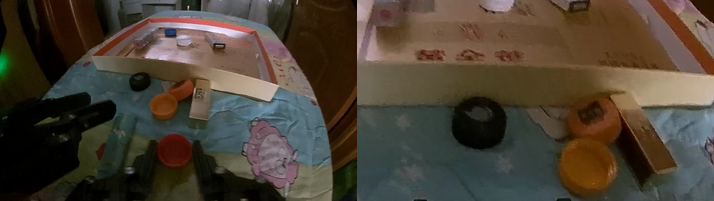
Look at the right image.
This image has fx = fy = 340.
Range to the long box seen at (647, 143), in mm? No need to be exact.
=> Its depth is about 177mm.
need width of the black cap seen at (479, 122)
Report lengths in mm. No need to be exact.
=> roughly 30mm
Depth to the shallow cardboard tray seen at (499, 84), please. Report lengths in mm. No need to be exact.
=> Roughly 192mm from the viewpoint.
